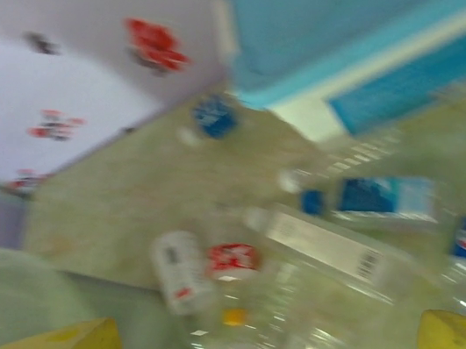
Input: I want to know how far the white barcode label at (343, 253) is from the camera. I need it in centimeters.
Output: From the viewpoint of this photo, the white barcode label at (343, 253) is 35.0 centimetres away.
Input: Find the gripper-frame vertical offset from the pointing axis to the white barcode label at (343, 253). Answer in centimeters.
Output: For the arm to point straight at the white barcode label at (343, 253), its up/down shift in gripper coordinates is 12.7 centimetres down.
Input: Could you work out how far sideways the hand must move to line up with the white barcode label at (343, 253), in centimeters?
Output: The left/right gap between the gripper fingers and the white barcode label at (343, 253) measures 8.2 centimetres right.
